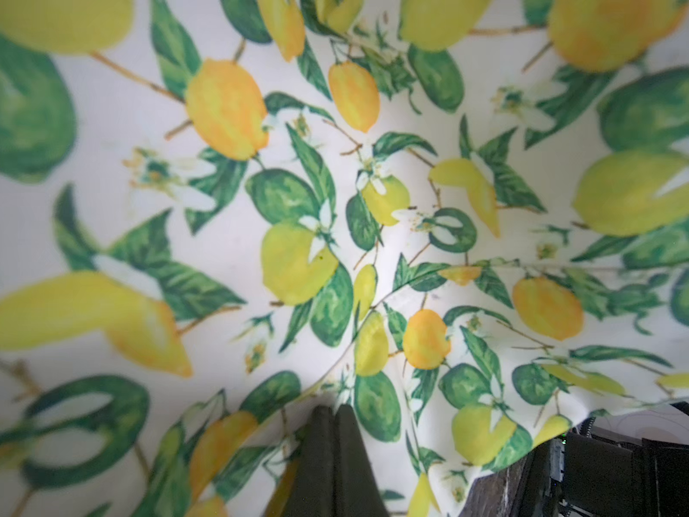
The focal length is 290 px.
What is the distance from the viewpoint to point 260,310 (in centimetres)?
7.4

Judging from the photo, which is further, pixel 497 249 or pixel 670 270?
pixel 497 249

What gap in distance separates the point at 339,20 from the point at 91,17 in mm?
64

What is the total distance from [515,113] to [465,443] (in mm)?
116

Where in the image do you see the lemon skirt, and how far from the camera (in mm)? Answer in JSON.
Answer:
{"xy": [368, 224], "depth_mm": 107}

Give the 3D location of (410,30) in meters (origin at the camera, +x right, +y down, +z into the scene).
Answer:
(0.019, -0.061, 0.084)

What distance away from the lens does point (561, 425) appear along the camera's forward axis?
12.7 centimetres

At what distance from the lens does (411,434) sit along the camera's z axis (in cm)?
11.3

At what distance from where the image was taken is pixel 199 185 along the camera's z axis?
6.4 centimetres

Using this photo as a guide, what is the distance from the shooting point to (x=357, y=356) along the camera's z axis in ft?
0.346

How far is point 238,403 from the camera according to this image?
0.071 m

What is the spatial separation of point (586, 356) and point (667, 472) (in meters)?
0.269

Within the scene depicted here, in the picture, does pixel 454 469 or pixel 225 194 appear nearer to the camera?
pixel 225 194

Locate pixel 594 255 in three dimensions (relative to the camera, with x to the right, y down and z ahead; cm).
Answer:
(7.4, -0.1, 8.9)

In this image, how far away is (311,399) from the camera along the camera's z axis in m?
0.088

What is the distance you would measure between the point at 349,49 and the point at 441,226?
6.9 centimetres

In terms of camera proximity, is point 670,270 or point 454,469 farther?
point 454,469

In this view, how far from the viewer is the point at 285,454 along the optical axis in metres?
0.079
